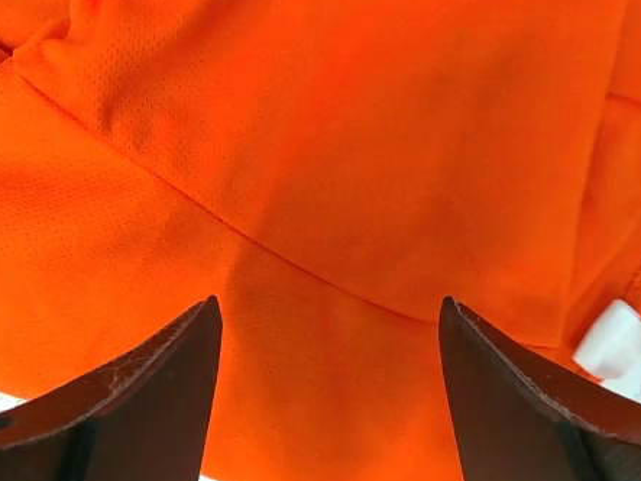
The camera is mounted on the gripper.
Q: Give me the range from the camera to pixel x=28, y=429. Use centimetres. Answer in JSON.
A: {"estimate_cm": 7.3}
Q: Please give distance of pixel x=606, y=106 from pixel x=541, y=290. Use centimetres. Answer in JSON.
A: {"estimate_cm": 6.2}
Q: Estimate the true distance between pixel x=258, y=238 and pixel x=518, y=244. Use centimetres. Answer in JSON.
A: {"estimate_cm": 8.4}
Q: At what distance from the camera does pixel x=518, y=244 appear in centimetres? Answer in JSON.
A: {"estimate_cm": 18.2}
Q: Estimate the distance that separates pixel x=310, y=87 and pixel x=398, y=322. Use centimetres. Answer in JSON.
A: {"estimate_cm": 7.8}
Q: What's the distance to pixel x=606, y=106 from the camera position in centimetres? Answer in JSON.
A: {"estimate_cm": 17.0}
